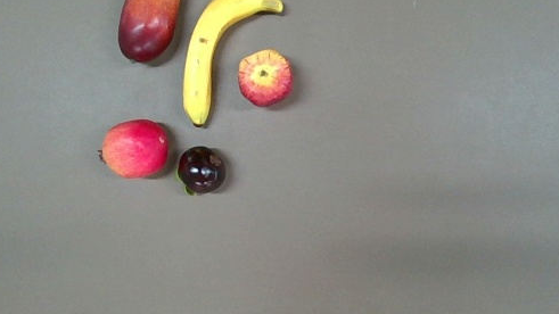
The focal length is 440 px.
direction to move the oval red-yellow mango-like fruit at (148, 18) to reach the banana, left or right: right
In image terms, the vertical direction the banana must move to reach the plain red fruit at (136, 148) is down.
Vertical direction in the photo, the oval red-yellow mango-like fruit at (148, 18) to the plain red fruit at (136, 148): down.
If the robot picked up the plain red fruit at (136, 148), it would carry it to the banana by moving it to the right in the frame.
